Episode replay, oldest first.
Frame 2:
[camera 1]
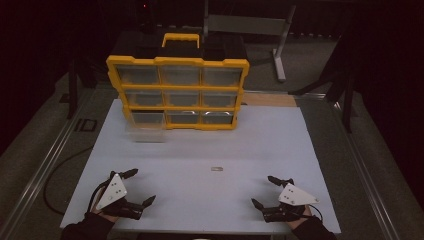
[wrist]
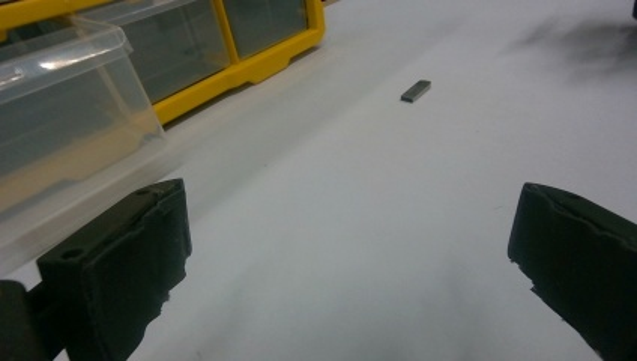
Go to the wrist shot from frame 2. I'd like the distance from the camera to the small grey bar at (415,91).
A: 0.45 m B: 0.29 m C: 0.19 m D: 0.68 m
B
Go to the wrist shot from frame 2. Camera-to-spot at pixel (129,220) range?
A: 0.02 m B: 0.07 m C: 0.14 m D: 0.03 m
B
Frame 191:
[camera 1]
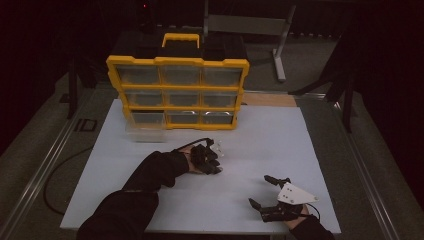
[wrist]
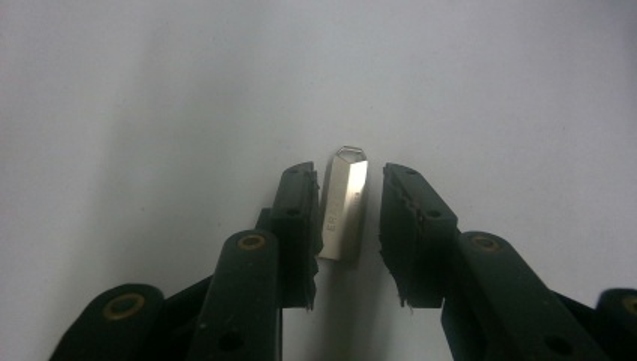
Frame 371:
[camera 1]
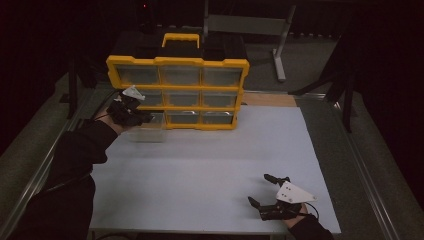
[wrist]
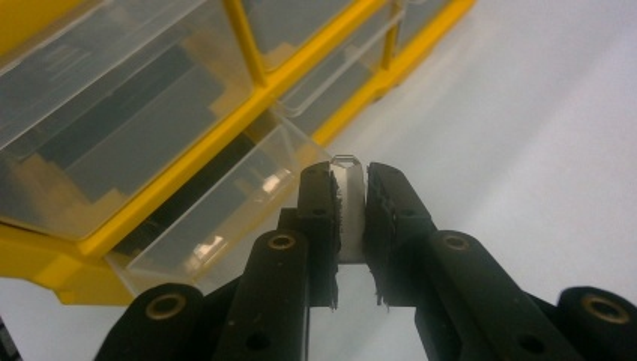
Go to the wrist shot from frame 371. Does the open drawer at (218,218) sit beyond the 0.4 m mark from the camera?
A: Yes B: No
B
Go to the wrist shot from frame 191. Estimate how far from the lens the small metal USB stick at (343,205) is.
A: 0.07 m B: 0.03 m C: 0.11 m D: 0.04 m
C
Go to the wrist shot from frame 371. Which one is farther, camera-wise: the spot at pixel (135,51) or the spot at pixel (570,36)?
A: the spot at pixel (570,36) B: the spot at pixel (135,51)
A
